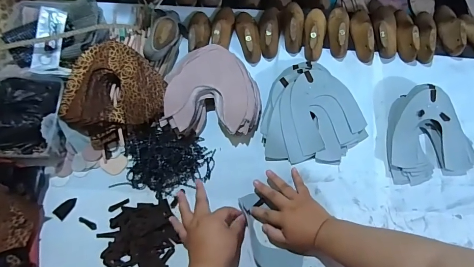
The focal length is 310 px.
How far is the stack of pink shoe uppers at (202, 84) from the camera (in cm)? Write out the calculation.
Opposite edges: (163, 97), (260, 97)
Real size: about 20.8 cm
Size in the image = 260 - 163 = 97 px
Distance = focal length * real size / size in the image = 310 * 20.8 / 97 = 66.5 cm
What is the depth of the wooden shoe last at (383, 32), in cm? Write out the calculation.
Opposite edges: (380, 5), (390, 58)
Real size: about 12.9 cm
Size in the image = sqrt((390 - 380)^2 + (58 - 5)^2) = 54 px
Distance = focal length * real size / size in the image = 310 * 12.9 / 54 = 74.1 cm
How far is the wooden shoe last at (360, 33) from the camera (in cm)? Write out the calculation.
Opposite edges: (358, 9), (367, 63)
Real size: about 12.9 cm
Size in the image = sqrt((367 - 358)^2 + (63 - 9)^2) = 55 px
Distance = focal length * real size / size in the image = 310 * 12.9 / 55 = 72.7 cm
